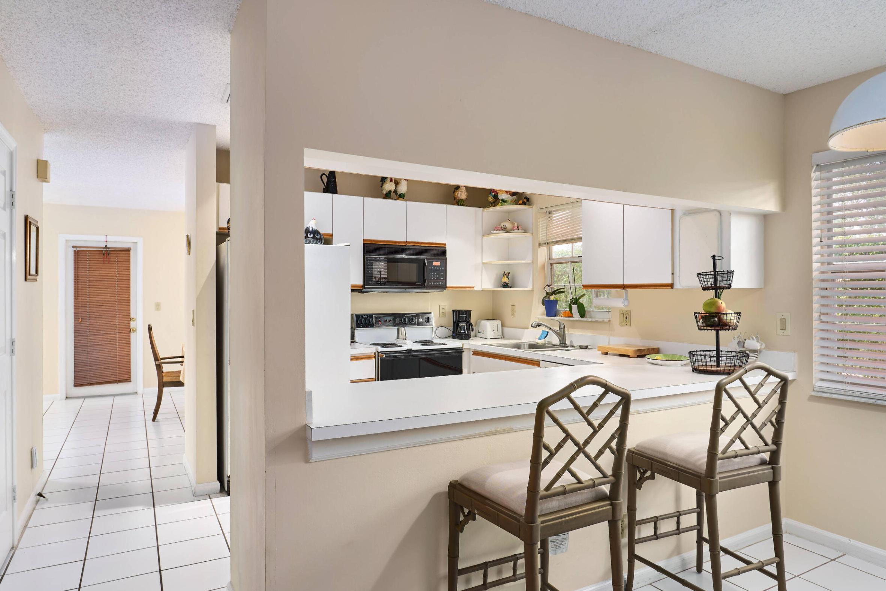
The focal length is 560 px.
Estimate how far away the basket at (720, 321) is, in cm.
315.4
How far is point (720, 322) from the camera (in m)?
3.10
